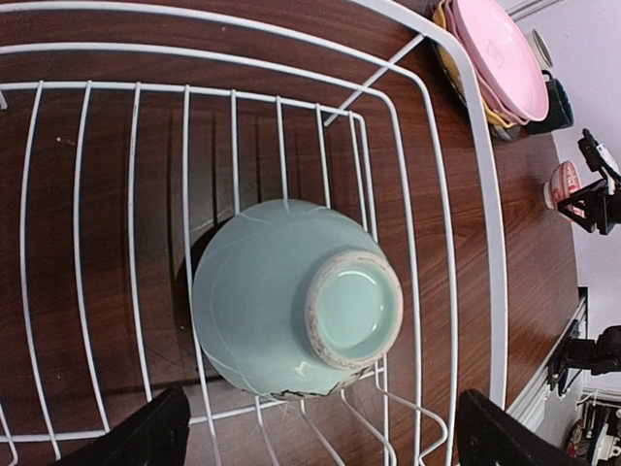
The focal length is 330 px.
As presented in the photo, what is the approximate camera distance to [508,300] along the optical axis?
383 mm

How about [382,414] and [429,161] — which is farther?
[429,161]

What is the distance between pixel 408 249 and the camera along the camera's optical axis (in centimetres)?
28.2

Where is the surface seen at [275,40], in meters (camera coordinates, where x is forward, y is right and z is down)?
(0.229, -0.035, -0.164)

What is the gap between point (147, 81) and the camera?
176mm

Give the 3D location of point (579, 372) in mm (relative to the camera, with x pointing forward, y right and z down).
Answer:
(560, 617, 305)

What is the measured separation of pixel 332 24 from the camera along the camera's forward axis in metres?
0.262

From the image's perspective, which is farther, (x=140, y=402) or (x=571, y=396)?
(x=571, y=396)

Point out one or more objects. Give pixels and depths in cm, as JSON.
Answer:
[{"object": "plates", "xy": [495, 58], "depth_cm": 33.3}, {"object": "cup", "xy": [558, 101], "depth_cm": 39.4}]

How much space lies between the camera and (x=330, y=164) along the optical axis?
246mm

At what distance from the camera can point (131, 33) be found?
16.9 cm

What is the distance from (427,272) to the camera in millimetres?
295

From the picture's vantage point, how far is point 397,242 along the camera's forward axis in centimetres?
27.6

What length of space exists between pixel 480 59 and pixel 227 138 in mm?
268

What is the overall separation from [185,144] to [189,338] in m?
0.114

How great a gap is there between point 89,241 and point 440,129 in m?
0.339

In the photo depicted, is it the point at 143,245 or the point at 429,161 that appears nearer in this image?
the point at 143,245

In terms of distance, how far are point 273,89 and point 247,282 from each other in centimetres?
15.8
